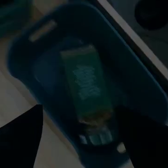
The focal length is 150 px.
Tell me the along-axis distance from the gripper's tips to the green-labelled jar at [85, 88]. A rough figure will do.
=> 0.05 meters
